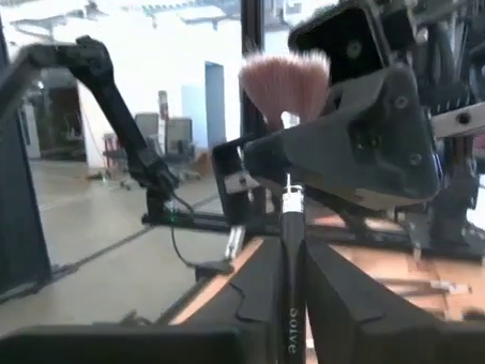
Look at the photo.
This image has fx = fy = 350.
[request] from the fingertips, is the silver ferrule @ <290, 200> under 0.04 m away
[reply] yes
